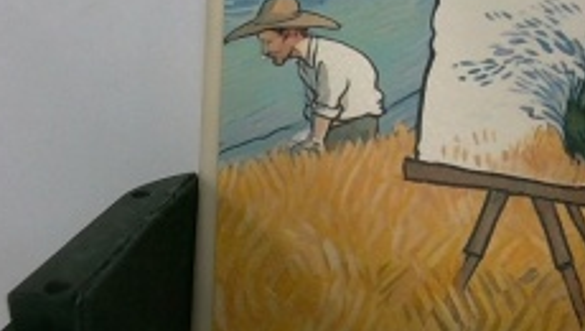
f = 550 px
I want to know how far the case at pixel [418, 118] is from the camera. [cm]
The depth is 8.6 cm.
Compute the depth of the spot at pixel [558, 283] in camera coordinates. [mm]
77 mm or so.
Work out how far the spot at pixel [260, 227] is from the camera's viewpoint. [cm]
It's about 8.7 cm away.
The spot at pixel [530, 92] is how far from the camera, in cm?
Somewhere near 8.4 cm.
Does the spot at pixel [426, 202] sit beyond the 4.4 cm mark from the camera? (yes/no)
Yes
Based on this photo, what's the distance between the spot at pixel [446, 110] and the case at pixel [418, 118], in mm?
Somewhere around 5 mm.
